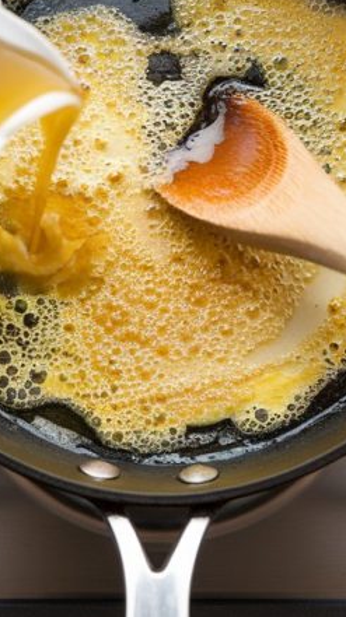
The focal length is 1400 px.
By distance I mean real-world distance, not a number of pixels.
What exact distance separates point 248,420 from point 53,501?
11cm

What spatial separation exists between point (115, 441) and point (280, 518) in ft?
0.34

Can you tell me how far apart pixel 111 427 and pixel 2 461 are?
118 mm

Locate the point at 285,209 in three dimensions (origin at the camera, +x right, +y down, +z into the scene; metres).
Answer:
(0.05, -0.05, 0.66)

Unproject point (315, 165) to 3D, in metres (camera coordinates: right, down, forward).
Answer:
(0.07, -0.07, 0.68)

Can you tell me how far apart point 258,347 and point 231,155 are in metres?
0.10

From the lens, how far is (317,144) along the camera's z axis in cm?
74

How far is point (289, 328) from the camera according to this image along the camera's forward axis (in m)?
0.73

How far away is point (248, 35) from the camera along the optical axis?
0.75m

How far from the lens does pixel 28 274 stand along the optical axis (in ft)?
2.37

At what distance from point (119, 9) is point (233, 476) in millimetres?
260

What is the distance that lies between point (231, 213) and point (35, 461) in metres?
0.15

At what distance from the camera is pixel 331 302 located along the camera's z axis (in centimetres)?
73

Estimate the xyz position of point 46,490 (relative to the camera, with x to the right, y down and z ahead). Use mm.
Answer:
(-64, 92, 723)

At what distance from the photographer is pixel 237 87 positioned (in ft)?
2.44

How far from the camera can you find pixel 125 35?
0.75m

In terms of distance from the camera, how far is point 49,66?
0.58 meters

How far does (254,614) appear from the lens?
714 millimetres
